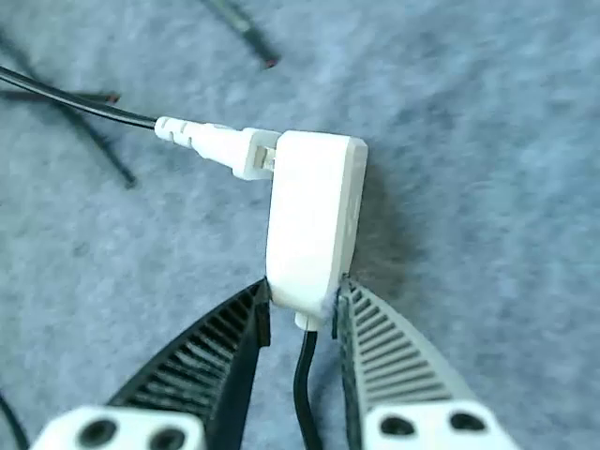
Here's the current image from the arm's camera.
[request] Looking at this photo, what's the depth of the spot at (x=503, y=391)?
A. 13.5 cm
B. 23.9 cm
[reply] A
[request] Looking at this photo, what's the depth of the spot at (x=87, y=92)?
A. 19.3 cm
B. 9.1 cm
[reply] A
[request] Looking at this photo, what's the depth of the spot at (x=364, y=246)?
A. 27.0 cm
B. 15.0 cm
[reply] B
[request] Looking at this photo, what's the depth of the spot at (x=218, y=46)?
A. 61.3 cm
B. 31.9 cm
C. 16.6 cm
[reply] C
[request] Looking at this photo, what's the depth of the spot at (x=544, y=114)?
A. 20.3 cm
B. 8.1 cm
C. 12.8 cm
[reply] C
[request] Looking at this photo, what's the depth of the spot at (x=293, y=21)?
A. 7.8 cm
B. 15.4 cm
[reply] B
